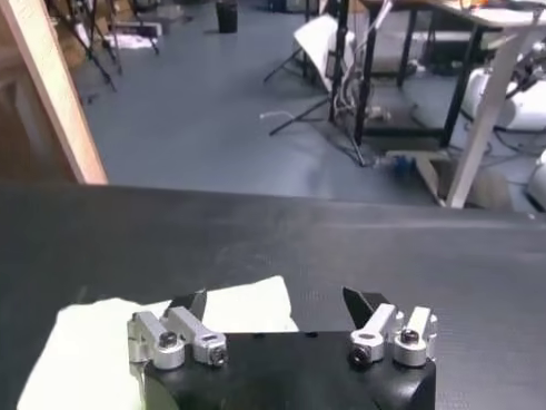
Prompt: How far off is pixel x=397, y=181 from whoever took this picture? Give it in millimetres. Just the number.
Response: 1792

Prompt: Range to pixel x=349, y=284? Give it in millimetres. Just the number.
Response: 268

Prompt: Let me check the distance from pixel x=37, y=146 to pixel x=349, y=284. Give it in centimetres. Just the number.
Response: 105.7

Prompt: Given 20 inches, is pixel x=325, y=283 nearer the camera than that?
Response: yep

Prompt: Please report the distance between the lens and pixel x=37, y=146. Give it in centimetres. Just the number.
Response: 100.5

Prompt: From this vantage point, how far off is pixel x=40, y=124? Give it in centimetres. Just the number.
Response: 98.8

